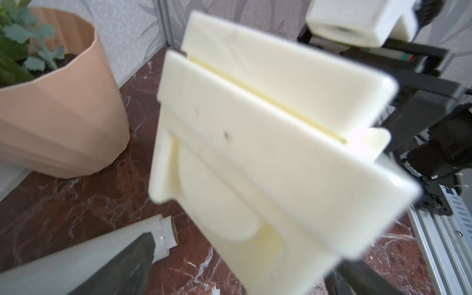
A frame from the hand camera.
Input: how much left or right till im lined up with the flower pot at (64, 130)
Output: Left 218 mm.
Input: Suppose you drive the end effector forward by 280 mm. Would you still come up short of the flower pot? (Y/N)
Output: N.
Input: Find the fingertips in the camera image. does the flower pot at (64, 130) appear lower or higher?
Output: Higher.
